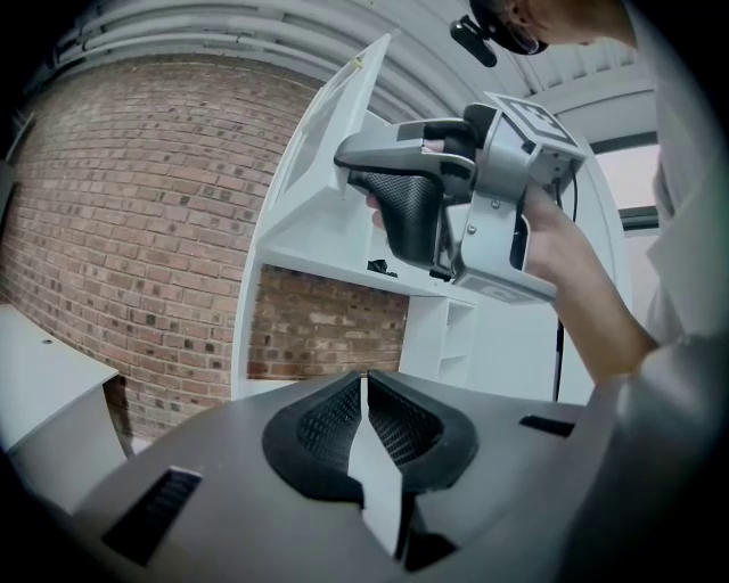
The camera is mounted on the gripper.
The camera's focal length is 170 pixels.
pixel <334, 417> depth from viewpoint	7.5 cm
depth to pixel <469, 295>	83.4 cm
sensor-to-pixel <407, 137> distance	9.3 cm
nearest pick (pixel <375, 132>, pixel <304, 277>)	pixel <375, 132>
